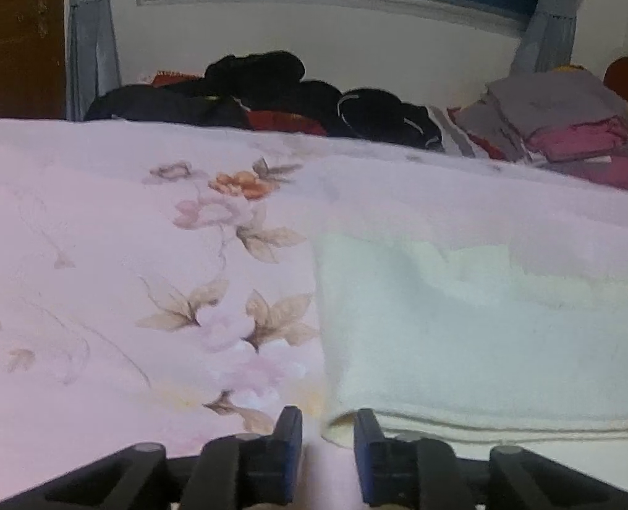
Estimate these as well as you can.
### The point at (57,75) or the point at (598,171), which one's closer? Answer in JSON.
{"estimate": "point at (598,171)"}

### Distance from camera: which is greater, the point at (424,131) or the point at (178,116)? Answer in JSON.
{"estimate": "point at (424,131)"}

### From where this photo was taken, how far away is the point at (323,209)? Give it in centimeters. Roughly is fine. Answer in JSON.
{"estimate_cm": 36}

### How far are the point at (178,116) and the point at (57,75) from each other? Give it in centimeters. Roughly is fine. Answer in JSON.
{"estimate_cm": 117}

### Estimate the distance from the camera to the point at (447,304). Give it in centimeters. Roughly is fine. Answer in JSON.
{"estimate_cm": 28}

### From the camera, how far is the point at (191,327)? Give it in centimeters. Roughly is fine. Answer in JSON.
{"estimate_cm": 25}

